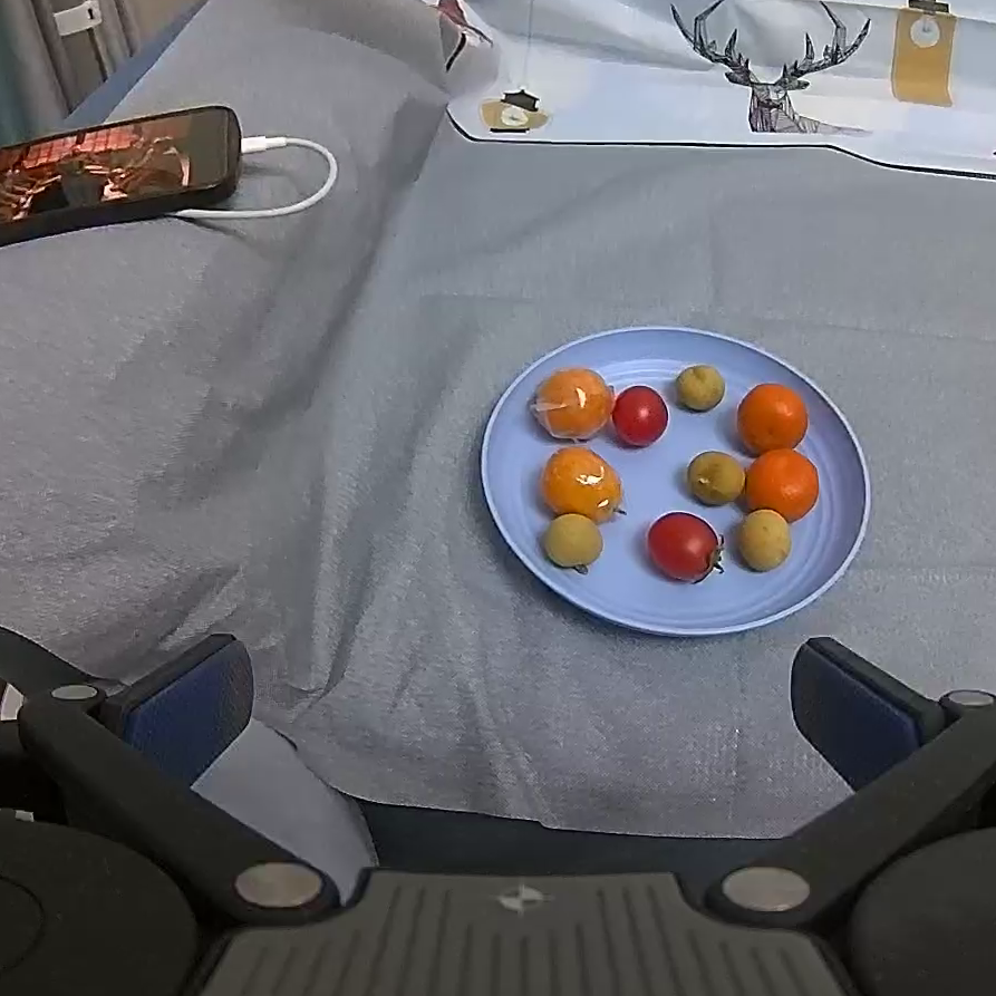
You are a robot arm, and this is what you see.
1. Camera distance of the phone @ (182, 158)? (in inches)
13.3 inches.
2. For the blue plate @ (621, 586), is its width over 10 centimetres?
Yes.
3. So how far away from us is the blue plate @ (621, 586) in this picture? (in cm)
37.7 centimetres.
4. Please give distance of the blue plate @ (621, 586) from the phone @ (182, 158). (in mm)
282 millimetres.
